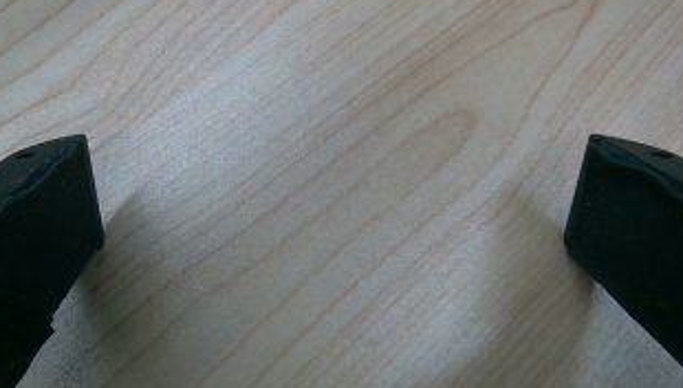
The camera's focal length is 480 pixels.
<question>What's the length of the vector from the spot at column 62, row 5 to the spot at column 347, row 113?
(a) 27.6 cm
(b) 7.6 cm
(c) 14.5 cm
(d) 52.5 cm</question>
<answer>b</answer>
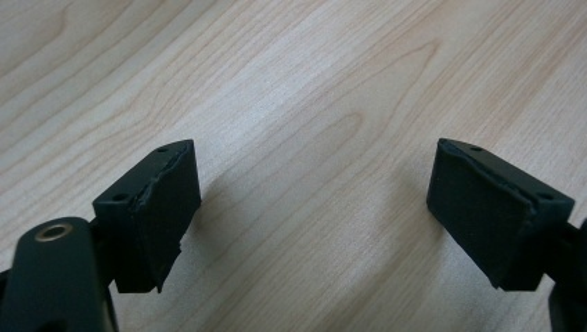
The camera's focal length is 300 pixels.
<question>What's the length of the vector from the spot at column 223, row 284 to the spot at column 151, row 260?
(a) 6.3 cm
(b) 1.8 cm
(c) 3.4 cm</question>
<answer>c</answer>
